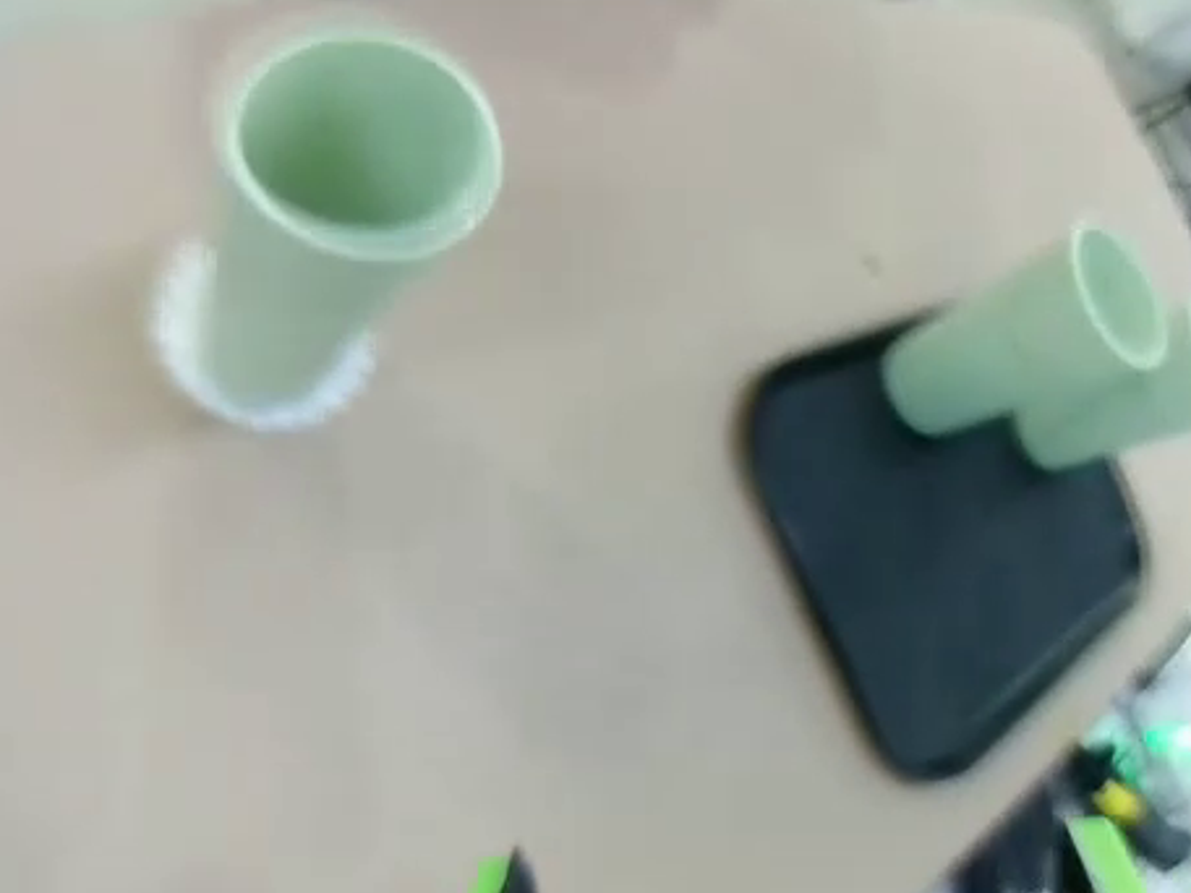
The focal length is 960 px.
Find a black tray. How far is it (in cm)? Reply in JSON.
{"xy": [957, 567], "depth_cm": 58.8}
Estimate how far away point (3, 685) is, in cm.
28.3
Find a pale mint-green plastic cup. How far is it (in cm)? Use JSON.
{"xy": [1061, 327], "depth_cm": 47.2}
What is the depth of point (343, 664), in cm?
36.6
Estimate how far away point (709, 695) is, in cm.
46.3
